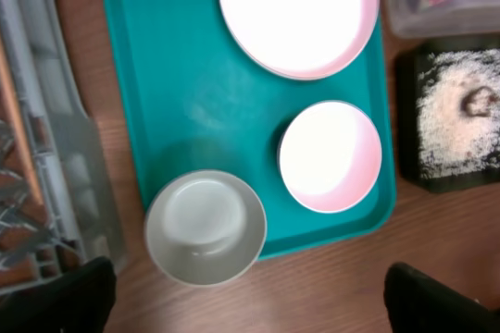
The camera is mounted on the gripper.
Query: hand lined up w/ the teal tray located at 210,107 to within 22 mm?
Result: nope
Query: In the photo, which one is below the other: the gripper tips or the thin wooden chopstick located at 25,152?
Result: The gripper tips appear below the thin wooden chopstick located at 25,152 in the photo.
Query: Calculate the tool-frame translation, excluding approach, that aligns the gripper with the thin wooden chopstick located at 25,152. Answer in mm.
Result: Shift 219 mm to the left and 42 mm down.
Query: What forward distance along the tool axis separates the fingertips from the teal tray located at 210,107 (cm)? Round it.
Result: About 26 cm, forward only.
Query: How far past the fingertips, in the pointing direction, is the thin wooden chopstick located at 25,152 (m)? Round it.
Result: It's 0.19 m.
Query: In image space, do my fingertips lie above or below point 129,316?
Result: In the picture, the fingertips are above point 129,316.
